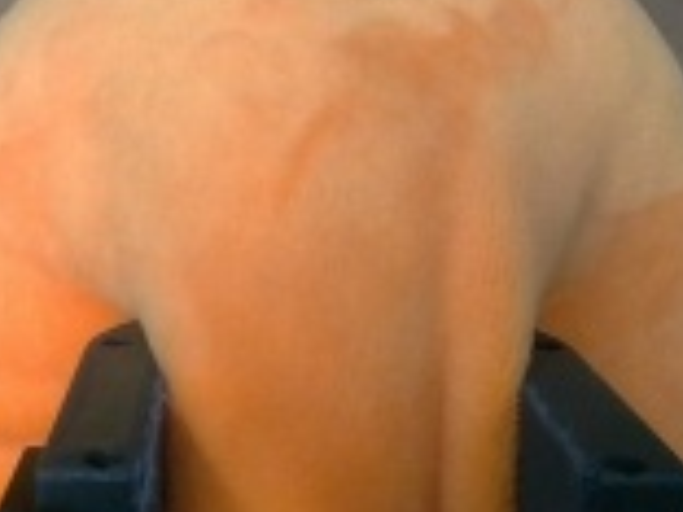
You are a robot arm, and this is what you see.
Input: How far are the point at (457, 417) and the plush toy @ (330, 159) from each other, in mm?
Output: 27 mm.
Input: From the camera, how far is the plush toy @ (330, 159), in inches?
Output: 3.5 in.
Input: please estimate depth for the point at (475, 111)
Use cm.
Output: 9.5 cm.
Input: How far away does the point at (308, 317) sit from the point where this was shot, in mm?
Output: 87 mm.
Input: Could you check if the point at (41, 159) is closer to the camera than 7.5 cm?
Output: No.
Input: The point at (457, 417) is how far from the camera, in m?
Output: 0.090 m.
